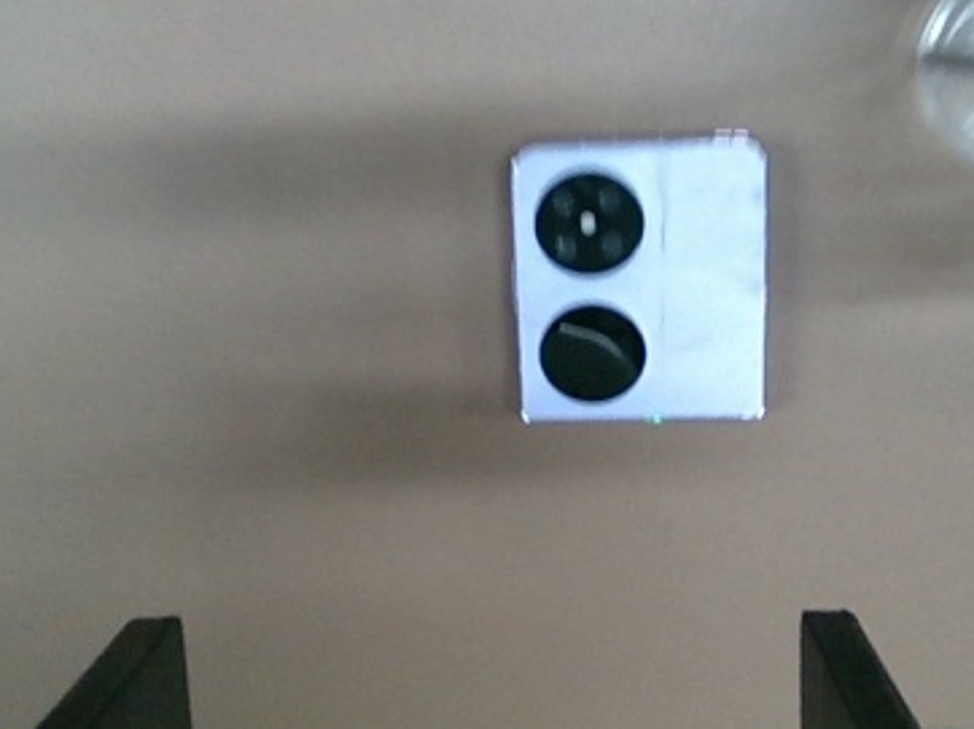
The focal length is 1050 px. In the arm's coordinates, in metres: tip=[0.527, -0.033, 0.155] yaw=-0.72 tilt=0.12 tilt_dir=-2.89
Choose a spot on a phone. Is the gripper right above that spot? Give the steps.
Phone: pixel (698, 281)
Where the gripper would land: (554, 346)
Gap right in the picture ≈ 0.043 m
Gap up in the picture ≈ 0.019 m
Picture right, in the arm's axes = (cos(yaw), sin(yaw)) = (cos(-0.72), sin(-0.72)) = (0.752, -0.659)
Picture up, in the arm's axes = (-sin(yaw), cos(yaw)) = (0.659, 0.752)
Move = gap right · picture right + gap up · picture up = 0.043 · (0.752, -0.659) + 0.019 · (0.659, 0.752) = (0.045, -0.014) m
New position = tip + move = (0.527, -0.033) + (0.045, -0.014) = (0.572, -0.047) m
Distance to move = √(0.045² + (-0.014)²) = 0.047 m
Lined up (within 0.02 m)? 0.047 ≥ 0.02, so no
